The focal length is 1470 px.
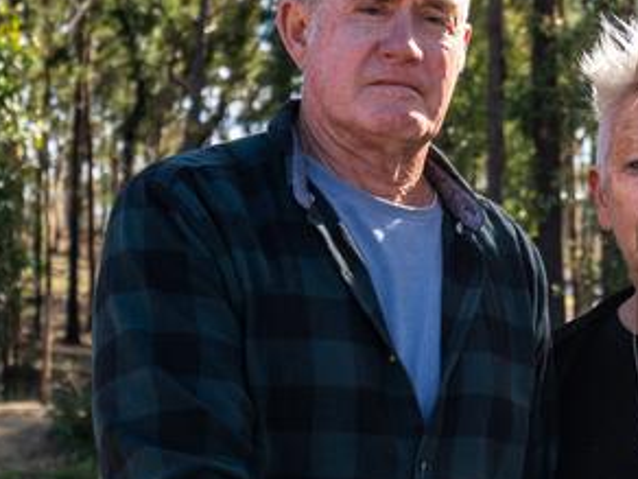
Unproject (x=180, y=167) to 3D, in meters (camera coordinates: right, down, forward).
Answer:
(-0.21, -0.11, 2.26)

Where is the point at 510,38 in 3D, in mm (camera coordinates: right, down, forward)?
(3358, -3532, 25731)

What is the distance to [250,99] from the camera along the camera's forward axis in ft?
93.7

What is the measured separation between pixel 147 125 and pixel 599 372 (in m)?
33.4

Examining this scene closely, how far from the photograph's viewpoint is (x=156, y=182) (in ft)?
7.19

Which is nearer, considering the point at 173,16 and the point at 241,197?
the point at 241,197

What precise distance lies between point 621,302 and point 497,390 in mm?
717

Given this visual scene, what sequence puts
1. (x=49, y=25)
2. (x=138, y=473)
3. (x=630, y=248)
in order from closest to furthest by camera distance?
(x=138, y=473) < (x=630, y=248) < (x=49, y=25)

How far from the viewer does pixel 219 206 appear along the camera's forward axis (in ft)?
7.26

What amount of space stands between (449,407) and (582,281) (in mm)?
15950

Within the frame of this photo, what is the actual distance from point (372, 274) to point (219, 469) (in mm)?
545

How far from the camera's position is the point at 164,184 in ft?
7.20

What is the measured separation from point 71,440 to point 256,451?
22010mm

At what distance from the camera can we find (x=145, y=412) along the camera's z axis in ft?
6.36

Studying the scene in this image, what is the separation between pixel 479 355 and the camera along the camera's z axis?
93.0 inches

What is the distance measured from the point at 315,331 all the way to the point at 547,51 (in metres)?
14.6

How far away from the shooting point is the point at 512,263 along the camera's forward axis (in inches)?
101

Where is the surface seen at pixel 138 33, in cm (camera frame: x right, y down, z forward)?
(-401, -459, 3361)

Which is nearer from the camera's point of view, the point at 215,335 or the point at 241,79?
the point at 215,335

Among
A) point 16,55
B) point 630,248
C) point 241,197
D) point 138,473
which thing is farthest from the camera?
point 16,55

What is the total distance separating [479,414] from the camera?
2.33 m

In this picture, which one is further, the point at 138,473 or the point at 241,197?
the point at 241,197

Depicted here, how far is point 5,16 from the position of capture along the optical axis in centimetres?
1531
